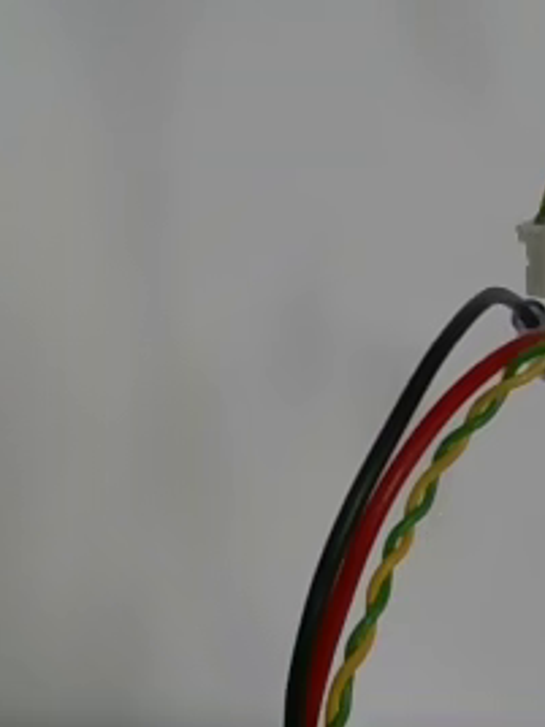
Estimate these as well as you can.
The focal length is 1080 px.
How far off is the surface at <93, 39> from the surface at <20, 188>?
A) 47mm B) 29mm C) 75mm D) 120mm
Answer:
B
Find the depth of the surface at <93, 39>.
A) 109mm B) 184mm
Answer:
B
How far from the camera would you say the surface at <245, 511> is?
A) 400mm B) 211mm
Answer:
B
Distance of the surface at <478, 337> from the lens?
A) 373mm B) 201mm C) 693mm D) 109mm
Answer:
B
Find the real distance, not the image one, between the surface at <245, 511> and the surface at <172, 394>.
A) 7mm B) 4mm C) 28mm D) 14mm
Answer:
C
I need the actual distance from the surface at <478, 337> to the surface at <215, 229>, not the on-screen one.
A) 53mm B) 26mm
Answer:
A
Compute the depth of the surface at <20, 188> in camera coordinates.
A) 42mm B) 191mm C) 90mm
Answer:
B
